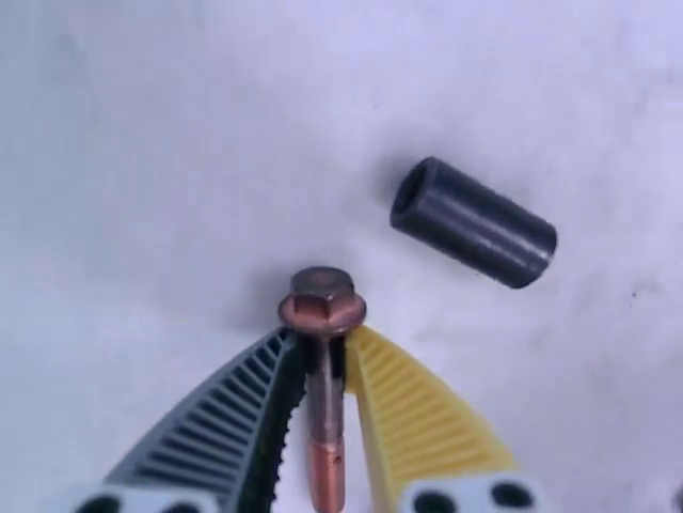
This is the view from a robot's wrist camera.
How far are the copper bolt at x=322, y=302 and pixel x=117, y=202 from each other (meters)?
0.056 m
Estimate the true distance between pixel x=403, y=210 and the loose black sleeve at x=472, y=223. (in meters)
0.016 m
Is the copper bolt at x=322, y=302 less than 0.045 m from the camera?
no
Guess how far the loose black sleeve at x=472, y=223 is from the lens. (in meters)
0.111 m
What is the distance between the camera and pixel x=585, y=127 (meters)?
0.121 m
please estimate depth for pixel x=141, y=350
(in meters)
0.131 m
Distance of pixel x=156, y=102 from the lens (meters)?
0.112 m
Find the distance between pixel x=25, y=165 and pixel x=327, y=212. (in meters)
0.072 m
